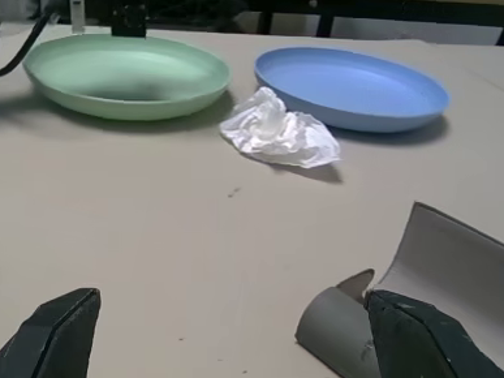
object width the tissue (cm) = 4.7
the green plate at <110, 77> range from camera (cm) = 49.1
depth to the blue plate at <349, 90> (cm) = 51.9
